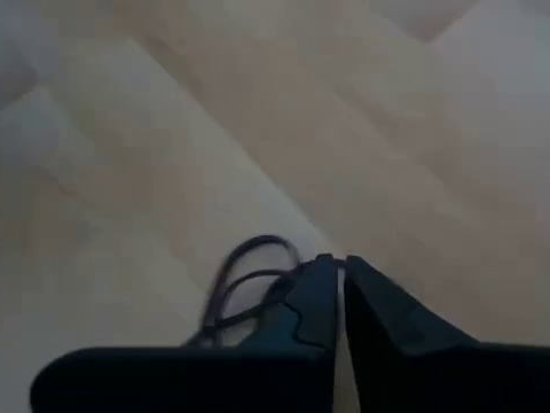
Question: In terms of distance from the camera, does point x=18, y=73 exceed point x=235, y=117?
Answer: Yes

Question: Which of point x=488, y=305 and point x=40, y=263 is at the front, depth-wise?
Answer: point x=488, y=305

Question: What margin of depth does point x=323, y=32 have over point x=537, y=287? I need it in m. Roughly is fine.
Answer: 0.05

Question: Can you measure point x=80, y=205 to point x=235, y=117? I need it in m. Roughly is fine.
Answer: 0.07

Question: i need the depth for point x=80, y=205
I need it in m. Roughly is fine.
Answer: 0.15

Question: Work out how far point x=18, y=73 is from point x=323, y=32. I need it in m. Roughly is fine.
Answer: 0.14

